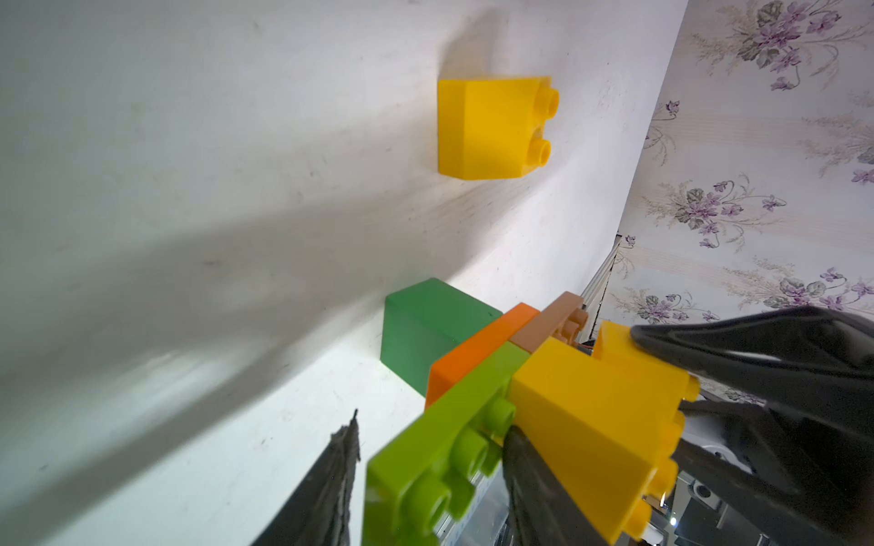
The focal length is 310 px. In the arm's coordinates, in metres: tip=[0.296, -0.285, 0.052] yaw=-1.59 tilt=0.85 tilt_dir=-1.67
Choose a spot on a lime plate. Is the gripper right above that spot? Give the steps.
Lime plate: at (439, 454)
Where the gripper would land: (346, 365)
Error right in the picture ≈ -0.010 m (measured in the arm's xy plane; from this camera angle, the point appears right of the landing spot)
Error up in the picture ≈ 0.020 m (measured in the arm's xy plane; from this camera angle, the point appears below the landing spot)
Picture right, in the arm's axes = (cos(yaw), sin(yaw)) = (cos(-1.59), sin(-1.59)) = (-0.019, -1.000)
Picture up, in the arm's axes = (-sin(yaw), cos(yaw)) = (1.000, -0.019)
Move = error right × picture right + error up × picture up = -0.010 × (-0.019, -1.000) + 0.020 × (1.000, -0.019) = (0.020, 0.010) m
New position = tip + move = (0.296, -0.285) + (0.020, 0.010) = (0.316, -0.275) m
Distance to move = √(0.020² + 0.010²) = 0.022 m
Lined up (within 0.02 m)? 0.022 ≥ 0.02, so no
